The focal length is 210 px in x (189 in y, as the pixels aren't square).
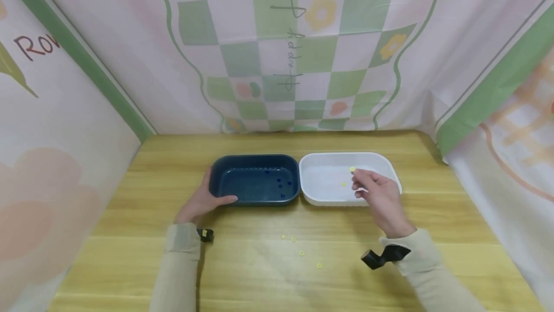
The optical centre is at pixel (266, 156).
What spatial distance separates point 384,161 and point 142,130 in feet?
2.648

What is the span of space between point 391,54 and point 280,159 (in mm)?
396

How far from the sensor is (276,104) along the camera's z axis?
0.596 metres

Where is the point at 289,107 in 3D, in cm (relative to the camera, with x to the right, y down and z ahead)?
(6.7, -15.7, 60.2)

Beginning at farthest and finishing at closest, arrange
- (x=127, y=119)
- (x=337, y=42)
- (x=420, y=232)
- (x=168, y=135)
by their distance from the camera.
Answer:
(x=168, y=135)
(x=127, y=119)
(x=337, y=42)
(x=420, y=232)

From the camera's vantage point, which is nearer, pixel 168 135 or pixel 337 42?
pixel 337 42

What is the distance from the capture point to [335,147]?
696mm

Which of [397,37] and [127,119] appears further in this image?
[127,119]

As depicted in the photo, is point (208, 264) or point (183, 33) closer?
point (183, 33)

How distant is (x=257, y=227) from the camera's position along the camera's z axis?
533 mm

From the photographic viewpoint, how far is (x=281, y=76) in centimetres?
51.4

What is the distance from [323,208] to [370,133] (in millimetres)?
365

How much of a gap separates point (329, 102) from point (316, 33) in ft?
0.682

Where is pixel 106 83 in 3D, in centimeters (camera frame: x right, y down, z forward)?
(-46.3, -23.3, 59.8)

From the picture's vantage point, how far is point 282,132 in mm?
767

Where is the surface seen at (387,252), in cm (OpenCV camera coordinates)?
(20.6, 18.2, 35.0)

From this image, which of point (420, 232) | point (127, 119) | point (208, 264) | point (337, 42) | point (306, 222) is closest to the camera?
point (420, 232)

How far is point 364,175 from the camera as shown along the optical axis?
1.358 feet

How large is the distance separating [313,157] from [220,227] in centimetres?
32.7

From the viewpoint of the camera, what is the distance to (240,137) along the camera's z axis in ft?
2.492

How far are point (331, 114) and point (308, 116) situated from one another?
3.18 inches

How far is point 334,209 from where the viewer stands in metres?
0.558

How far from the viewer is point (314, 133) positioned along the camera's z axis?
75.7 cm
